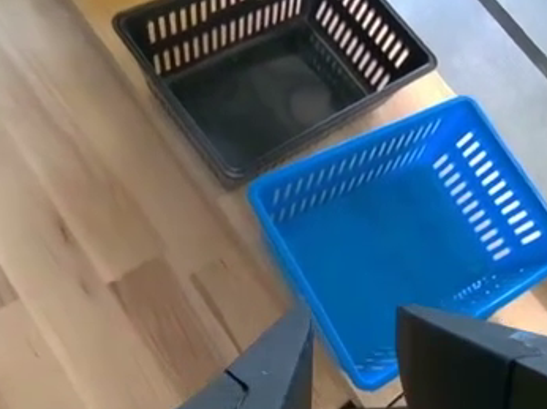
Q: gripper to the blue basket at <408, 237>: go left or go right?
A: right
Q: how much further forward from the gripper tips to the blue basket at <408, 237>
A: approximately 230 mm
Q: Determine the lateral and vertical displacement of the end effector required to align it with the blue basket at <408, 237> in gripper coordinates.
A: right: 55 mm and down: 66 mm
